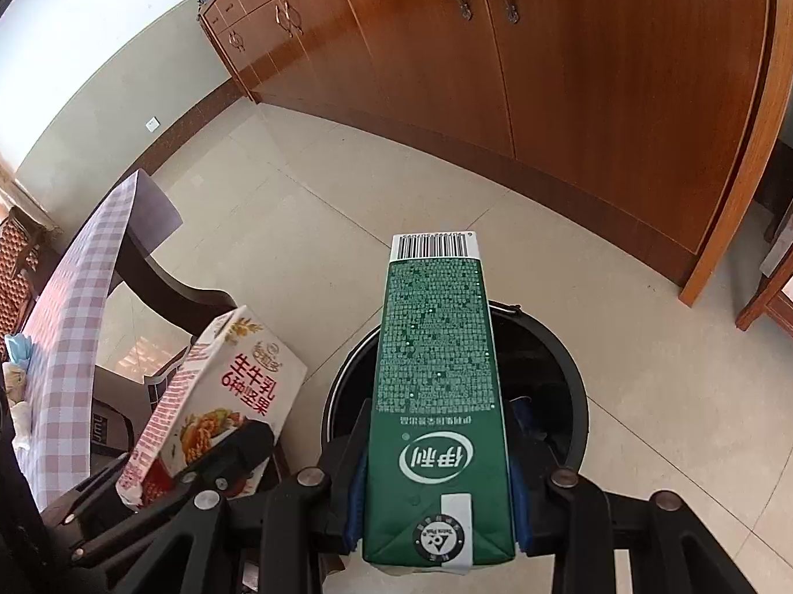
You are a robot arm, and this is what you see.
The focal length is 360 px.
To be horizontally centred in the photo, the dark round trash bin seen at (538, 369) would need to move left.
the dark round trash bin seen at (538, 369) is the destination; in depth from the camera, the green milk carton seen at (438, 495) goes farther
